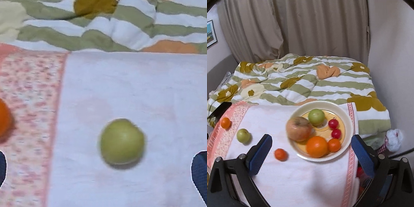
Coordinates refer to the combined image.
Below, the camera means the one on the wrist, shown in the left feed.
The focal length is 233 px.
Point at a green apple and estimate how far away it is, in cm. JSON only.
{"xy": [122, 142], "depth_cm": 25.1}
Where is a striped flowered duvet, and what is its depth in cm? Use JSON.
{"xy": [64, 0], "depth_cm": 74.6}
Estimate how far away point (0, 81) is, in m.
0.346
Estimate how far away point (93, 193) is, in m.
0.258
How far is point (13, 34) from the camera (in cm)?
66.9
